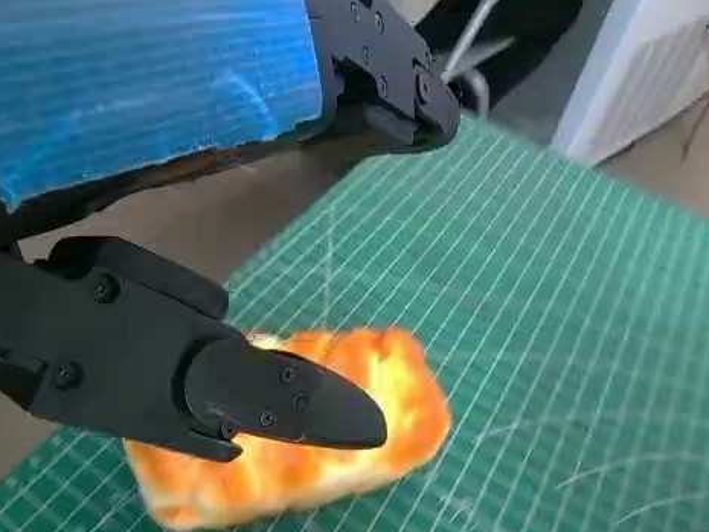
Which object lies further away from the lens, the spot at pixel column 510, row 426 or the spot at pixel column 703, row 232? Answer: I'd go with the spot at pixel column 703, row 232.
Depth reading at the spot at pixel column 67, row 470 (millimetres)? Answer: The camera is 208 millimeters from the spot at pixel column 67, row 470.
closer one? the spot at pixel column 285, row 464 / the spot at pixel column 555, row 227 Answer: Looks like the spot at pixel column 285, row 464.
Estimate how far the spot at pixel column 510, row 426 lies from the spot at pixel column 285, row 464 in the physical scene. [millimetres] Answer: I get 122 millimeters.
